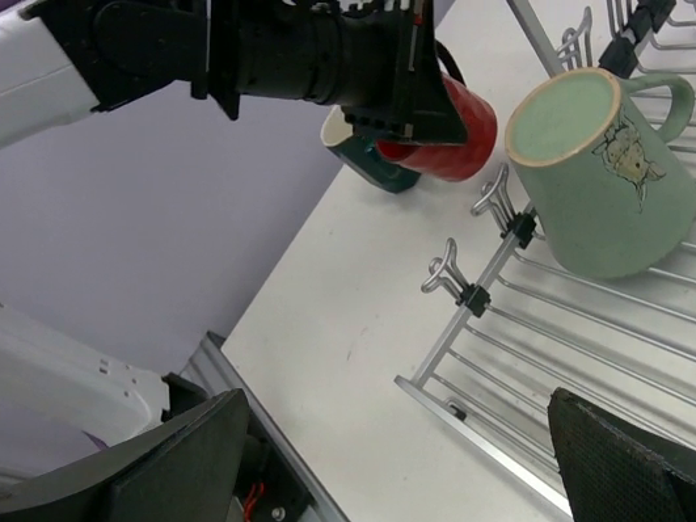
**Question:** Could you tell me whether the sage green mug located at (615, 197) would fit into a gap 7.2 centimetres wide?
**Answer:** No

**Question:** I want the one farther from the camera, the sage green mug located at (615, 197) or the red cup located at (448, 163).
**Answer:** red cup

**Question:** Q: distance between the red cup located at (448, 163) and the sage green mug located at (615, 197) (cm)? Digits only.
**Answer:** 20.1

